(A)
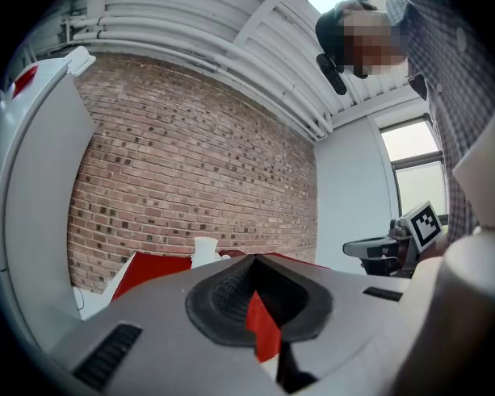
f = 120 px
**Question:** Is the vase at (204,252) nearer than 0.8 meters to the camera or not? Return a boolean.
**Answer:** True

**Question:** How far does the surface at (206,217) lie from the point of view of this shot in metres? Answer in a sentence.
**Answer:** The surface at (206,217) lies at roughly 0.898 meters from the camera.

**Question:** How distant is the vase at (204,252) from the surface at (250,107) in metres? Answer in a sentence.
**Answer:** The vase at (204,252) lies at a distance from the surface at (250,107) of about 1.577 meters.

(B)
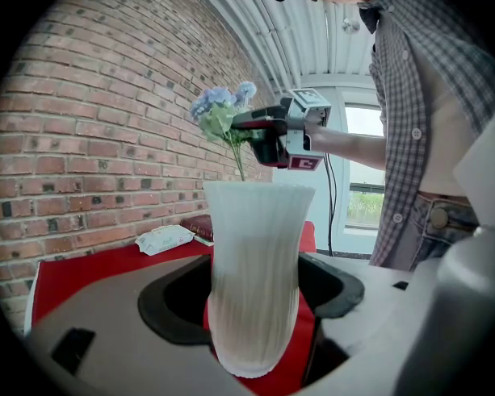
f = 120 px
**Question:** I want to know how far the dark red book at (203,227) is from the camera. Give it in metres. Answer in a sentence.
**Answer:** The scene depth at the dark red book at (203,227) is 0.480 meters.

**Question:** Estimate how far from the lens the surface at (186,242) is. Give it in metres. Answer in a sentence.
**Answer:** By my estimate, the surface at (186,242) is 0.436 meters from the camera.

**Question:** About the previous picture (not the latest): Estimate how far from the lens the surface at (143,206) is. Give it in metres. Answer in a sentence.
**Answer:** The distance from the camera to the surface at (143,206) is 0.672 meters.

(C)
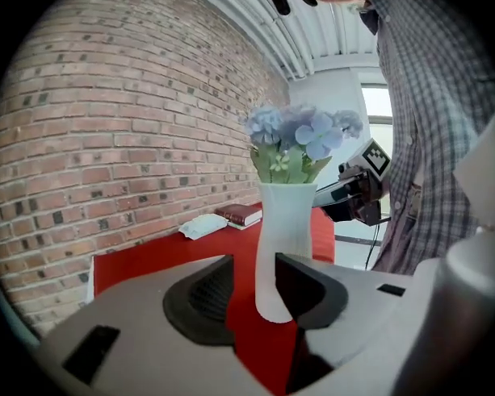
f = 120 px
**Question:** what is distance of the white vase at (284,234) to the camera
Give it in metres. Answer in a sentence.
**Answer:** From where the picture was taken, the white vase at (284,234) is about 0.143 meters away.

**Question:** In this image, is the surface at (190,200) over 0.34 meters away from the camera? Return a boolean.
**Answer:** True

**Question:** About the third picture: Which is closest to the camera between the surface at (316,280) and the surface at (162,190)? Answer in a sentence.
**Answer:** Between the surface at (162,190) and the surface at (316,280), the nearer to the camera turns out to be the surface at (316,280).

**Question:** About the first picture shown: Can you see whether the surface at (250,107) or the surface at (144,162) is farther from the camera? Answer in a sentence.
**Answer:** Of the surface at (250,107) and the surface at (144,162), the one sitting further away is the surface at (250,107).

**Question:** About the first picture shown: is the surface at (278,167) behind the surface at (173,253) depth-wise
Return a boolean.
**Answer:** True

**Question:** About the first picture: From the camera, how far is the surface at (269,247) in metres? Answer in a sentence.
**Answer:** The camera is separated from the surface at (269,247) by 1.189 meters.

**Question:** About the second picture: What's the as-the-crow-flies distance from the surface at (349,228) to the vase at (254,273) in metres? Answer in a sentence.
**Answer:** The surface at (349,228) and the vase at (254,273) are 2.343 meters apart.

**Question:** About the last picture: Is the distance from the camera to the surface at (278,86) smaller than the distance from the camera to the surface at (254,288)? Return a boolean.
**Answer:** False

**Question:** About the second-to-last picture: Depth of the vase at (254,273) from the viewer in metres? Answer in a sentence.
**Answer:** The range from the camera to the vase at (254,273) is 0.078 meters.

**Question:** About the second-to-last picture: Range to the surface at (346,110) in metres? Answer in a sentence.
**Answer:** The range from the camera to the surface at (346,110) is 1.454 meters.

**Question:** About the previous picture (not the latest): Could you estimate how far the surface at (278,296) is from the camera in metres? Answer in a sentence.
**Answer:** The surface at (278,296) appears at a camera distance of 0.078 meters.

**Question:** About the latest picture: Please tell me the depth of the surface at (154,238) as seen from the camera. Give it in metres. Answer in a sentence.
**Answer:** The surface at (154,238) appears at a camera distance of 0.440 meters.

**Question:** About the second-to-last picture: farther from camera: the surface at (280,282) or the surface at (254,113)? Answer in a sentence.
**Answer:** When the surface at (280,282) and the surface at (254,113) are compared by camera distance, the farther is the surface at (254,113).

